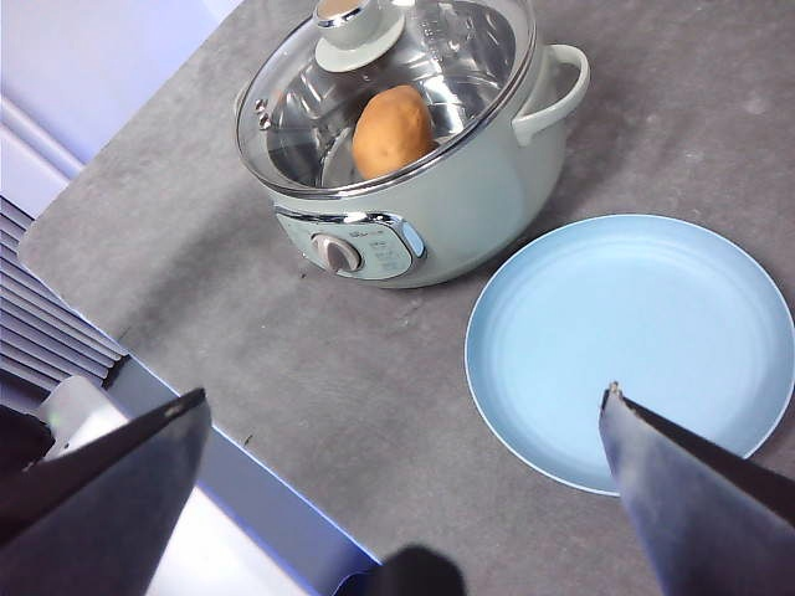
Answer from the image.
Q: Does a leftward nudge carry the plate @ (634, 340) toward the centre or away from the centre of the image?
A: Toward the centre
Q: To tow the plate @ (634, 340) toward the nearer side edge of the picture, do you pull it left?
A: No
